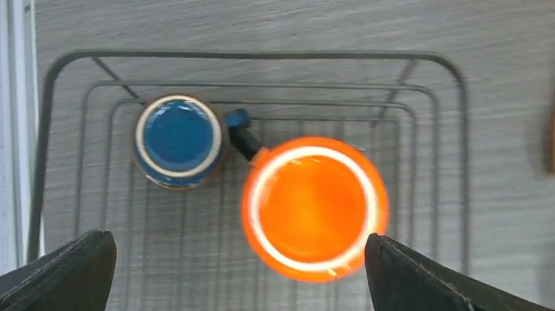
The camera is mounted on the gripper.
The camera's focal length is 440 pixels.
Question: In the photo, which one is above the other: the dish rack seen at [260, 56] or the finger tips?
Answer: The dish rack seen at [260, 56].

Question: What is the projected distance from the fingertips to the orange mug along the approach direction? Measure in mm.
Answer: 65 millimeters.

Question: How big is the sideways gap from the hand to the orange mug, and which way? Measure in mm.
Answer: Right 40 millimeters.

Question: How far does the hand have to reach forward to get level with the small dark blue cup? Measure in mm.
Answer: 110 millimeters.

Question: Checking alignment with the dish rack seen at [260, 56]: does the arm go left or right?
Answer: Right.

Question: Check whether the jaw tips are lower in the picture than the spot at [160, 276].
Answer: No.

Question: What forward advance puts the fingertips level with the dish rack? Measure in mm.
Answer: 238 millimeters.

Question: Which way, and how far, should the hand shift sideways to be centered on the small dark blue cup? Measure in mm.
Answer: Left 37 millimeters.

